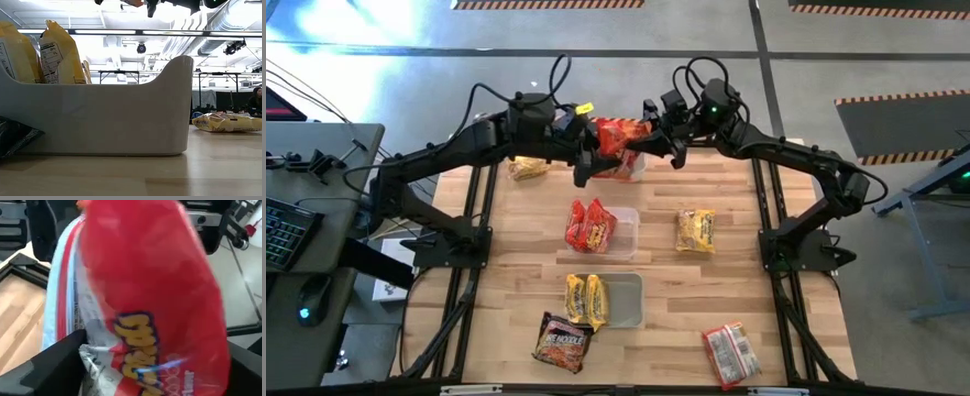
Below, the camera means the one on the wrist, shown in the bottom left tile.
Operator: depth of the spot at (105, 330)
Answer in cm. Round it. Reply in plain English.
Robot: Seen from the camera, the spot at (105, 330) lies at a depth of 8cm.
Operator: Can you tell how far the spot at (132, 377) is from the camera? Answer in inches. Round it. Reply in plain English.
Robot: The distance between the lens and the spot at (132, 377) is 3in.
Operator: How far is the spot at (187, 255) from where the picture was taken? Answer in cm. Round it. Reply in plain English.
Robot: Along the camera's viewing axis, the spot at (187, 255) is 6cm out.
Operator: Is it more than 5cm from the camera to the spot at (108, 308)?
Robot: Yes
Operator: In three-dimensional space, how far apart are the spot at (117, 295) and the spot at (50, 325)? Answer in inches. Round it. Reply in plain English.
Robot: The distance separating the spot at (117, 295) and the spot at (50, 325) is roughly 2in.
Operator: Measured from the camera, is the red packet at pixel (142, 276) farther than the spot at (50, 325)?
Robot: No
